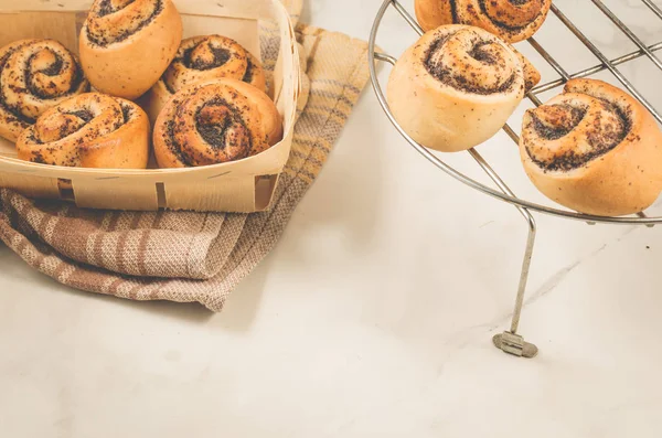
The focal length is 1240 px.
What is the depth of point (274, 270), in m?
0.740
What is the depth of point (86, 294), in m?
0.719
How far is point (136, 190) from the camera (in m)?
0.726
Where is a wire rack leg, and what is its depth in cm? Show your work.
Position in the image: (512, 334)
Edge pixels: (513, 353), (532, 222)
Apparent size = sqrt((532 - 513)^2 + (353 - 222)^2) = 132 px
Actual size ≈ 7.4 cm
Depth = focal length * actual size / apparent size = 1240 * 7.4 / 132 = 69.5 cm
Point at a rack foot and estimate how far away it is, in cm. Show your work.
Position in the image: (514, 345)
Edge pixels: (492, 338), (536, 353)
Apparent size = sqrt((536 - 492)^2 + (353 - 338)^2) = 46 px
Actual size ≈ 2.6 cm
Depth = focal length * actual size / apparent size = 1240 * 2.6 / 46 = 70.1 cm
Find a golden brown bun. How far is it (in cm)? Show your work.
Position in the image: (456, 87)
Edge pixels: (394, 115), (520, 59)
Apparent size = sqrt((520 - 394)^2 + (115 - 59)^2) = 138 px
Actual size ≈ 7.2 cm
Depth = focal length * actual size / apparent size = 1240 * 7.2 / 138 = 64.7 cm
